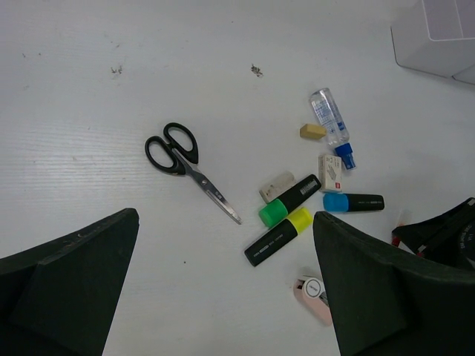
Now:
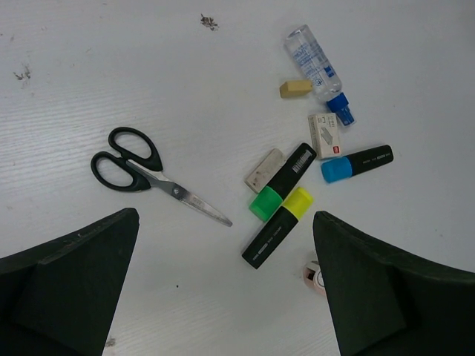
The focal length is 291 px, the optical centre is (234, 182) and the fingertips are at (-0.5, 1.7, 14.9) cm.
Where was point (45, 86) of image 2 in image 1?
[129, 81]
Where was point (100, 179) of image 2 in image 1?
[149, 157]
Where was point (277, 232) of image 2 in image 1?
[279, 238]
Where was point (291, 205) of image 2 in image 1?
[294, 220]
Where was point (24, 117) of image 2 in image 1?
[107, 98]
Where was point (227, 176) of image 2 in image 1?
[246, 183]
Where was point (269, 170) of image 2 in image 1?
[281, 187]
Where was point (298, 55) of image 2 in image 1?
[318, 108]
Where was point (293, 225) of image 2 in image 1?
[293, 237]
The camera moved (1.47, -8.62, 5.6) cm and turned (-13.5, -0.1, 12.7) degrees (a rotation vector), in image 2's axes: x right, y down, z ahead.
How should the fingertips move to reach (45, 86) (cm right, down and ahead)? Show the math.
Same point in image 1: (129, 81)
Lens distortion: small
Without the rotation = (129, 81) rotated by (13.5, 0.1, -12.7) degrees = (88, 26)
Shift in y = 26 - 86 = -60 px
Pixels from centre = 26 - 182 = -156 px
Depth = (focal length * move down - pixels from centre * move ahead) / shift = (291 * (-8.62) - (-156) * 5.6) / (-60) = (-2508.42 - (-873.6)) / (-60) = -1634.82 / (-60) = 27.2 cm
Right of the camera ≈ -17.9 cm
Down from the camera ≈ -9.2 cm
From the fingertips = (right, down, depth) - fingertips = (-17.9, -9.2, 27.2) - (-0.5, 1.7, 14.9) = (-17.4, -10.9, 12.3) cm
Between the fingers? no
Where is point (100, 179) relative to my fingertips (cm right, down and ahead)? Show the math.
Same point in image 1: (149, 157)
Lens distortion: small
Without the rotation = (149, 157) rotated by (13.5, 0.1, -12.7) degrees = (135, 106)
Shift in y = 106 - 179 = -73 px
Pixels from centre = 106 - 182 = -76 px
Depth = (focal length * move down - pixels from centre * move ahead) / shift = (291 * (-8.62) - (-76) * 5.6) / (-73) = (-2508.42 - (-425.6)) / (-73) = -2082.82 / (-73) = 28.5 cm
Right of the camera = (x - centre x) * depth / focal length = (100 - 234) * 28.5 / 291 = -13.1 cm
Down from the camera = (y - centre y) * depth / focal length = (179 - 182) * 28.5 / 291 = -0.3 cm
From the fingertips = (right, down, depth) - fingertips = (-13.1, -0.3, 28.5) - (-0.5, 1.7, 14.9) = (-12.6, -2.0, 13.6) cm
Between the fingers? no
